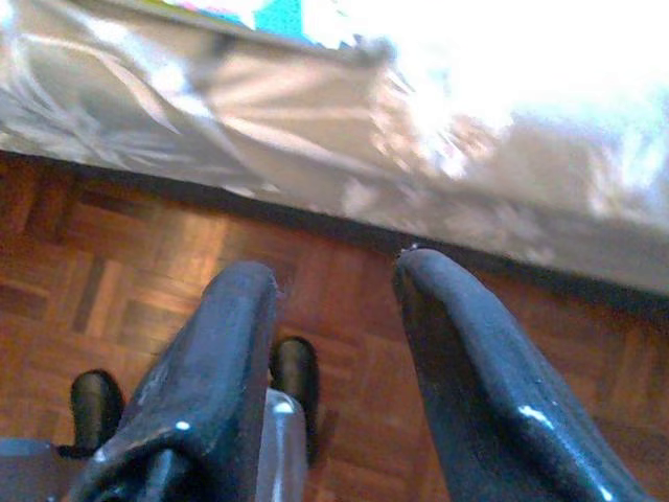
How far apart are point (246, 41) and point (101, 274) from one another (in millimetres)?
572

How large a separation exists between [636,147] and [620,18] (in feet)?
0.214

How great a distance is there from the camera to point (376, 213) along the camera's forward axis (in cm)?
35.8

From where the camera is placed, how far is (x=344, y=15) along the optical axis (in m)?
0.220

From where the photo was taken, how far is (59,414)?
66.8 cm

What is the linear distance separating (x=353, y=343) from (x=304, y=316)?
8.7 centimetres

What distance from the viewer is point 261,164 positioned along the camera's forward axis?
0.991ft

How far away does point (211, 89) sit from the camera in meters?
0.248

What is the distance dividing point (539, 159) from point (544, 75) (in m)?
0.044

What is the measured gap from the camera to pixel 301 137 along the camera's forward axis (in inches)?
10.15

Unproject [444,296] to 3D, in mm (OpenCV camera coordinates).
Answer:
(20, 9, 74)

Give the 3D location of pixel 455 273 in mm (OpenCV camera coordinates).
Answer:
(24, 5, 82)

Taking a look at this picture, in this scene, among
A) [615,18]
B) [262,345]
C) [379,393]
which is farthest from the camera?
[379,393]

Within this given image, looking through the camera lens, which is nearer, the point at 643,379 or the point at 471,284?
the point at 471,284

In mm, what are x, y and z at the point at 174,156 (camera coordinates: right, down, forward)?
(-124, -70, 329)

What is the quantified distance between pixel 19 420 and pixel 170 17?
28.95 inches

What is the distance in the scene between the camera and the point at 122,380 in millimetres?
662

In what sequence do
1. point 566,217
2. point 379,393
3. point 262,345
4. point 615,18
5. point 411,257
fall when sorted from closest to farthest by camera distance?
point 262,345 → point 411,257 → point 615,18 → point 566,217 → point 379,393

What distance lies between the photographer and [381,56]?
0.736 ft

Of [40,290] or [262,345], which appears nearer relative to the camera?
[262,345]

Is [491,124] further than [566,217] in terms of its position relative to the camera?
No

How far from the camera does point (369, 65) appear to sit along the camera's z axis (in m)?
0.226

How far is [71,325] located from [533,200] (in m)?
0.697
